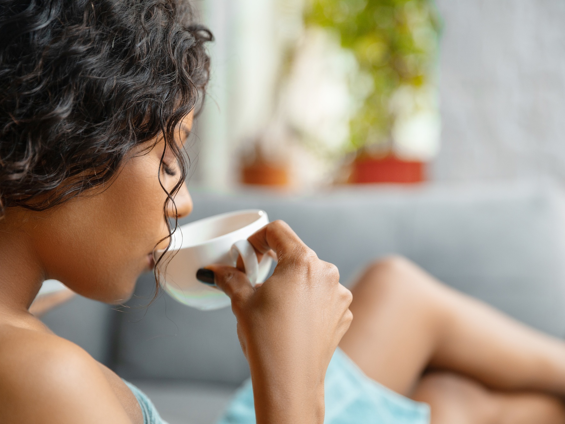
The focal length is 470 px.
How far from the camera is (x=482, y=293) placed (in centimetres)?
125

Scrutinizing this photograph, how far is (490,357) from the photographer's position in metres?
1.02

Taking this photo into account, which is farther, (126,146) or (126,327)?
(126,327)

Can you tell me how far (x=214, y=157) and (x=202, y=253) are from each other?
203 cm

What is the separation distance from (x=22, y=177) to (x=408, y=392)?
0.88m

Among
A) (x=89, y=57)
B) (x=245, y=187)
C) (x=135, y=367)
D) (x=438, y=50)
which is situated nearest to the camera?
(x=89, y=57)

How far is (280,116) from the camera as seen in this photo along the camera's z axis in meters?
2.35

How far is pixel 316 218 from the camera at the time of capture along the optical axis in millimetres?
1313

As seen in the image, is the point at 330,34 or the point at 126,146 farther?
the point at 330,34

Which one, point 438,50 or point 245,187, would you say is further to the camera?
point 245,187

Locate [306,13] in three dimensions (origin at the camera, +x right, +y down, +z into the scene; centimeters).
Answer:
(11, -95, 223)

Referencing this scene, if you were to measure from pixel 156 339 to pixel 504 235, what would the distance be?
0.97 m

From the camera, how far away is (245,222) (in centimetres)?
77

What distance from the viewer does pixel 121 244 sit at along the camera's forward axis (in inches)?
21.6

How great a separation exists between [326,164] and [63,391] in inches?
78.1

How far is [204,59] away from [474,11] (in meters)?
1.49

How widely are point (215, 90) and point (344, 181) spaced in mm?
743

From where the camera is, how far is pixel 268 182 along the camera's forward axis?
2095 millimetres

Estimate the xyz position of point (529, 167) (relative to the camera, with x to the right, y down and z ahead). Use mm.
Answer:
(889, -161, 1698)

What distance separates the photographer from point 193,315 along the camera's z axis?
4.04ft

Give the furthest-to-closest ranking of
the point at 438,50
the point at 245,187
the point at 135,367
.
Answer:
the point at 245,187 > the point at 438,50 > the point at 135,367

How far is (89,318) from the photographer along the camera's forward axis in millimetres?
1201

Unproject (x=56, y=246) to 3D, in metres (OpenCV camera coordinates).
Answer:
(-0.25, 0.04, 0.51)
